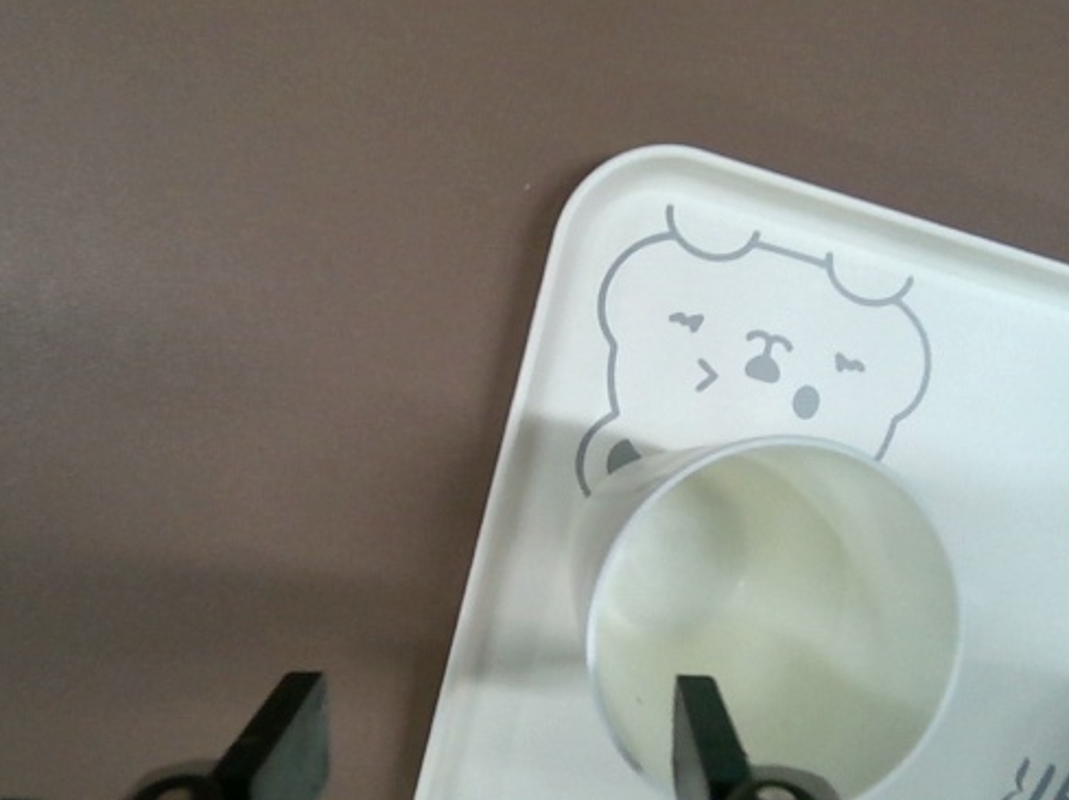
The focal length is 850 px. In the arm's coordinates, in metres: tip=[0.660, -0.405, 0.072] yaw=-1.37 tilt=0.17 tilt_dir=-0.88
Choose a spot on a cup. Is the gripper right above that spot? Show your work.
Cup: at (774, 565)
Where the gripper would land: (476, 645)
Offset right in the picture: about 0.084 m
Offset up in the picture: about 0.020 m
Picture right, in the arm's axes = (cos(yaw), sin(yaw)) = (cos(-1.37), sin(-1.37)) = (0.199, -0.980)
Picture up, in the arm's axes = (-sin(yaw), cos(yaw)) = (0.980, 0.199)
Move = offset right * picture right + offset up * picture up = 0.084 * (0.199, -0.980) + 0.020 * (0.980, 0.199) = (0.036, -0.078) m
Goal = tip + move = (0.660, -0.405) + (0.036, -0.078) = (0.696, -0.483) m
Distance to move = sqrt(0.036^2 + (-0.078)^2) = 0.086 m
Lined up (within 0.02 m)? 0.086 >= 0.02, so no
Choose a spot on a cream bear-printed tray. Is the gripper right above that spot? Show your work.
Cream bear-printed tray: at (726, 300)
Where the gripper would land: (476, 645)
Offset right in the picture: about 0.072 m
Offset up in the picture: about 0.094 m
Picture right, in the arm's axes = (cos(yaw), sin(yaw)) = (cos(-1.37), sin(-1.37)) = (0.199, -0.980)
Picture up, in the arm's axes = (-sin(yaw), cos(yaw)) = (0.980, 0.199)
Move = offset right * picture right + offset up * picture up = 0.072 * (0.199, -0.980) + 0.094 * (0.980, 0.199) = (0.106, -0.052) m
Goal = tip + move = (0.660, -0.405) + (0.106, -0.052) = (0.766, -0.457) m
Distance to move = sqrt(0.106^2 + (-0.052)^2) = 0.118 m
Lined up (within 0.02 m)? 0.118 >= 0.02, so no
